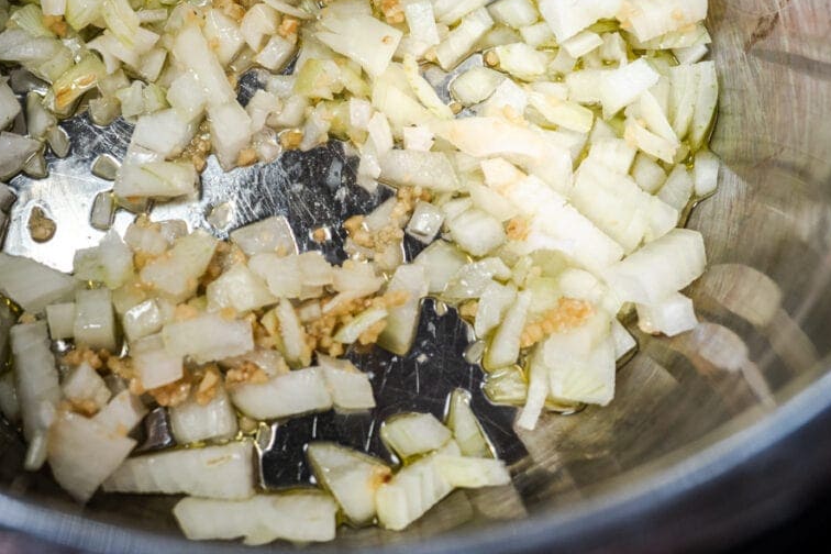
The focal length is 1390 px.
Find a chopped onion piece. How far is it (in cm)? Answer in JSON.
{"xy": [259, 518], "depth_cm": 24.9}
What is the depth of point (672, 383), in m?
0.27
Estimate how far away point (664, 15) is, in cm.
30.0
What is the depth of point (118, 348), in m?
0.27
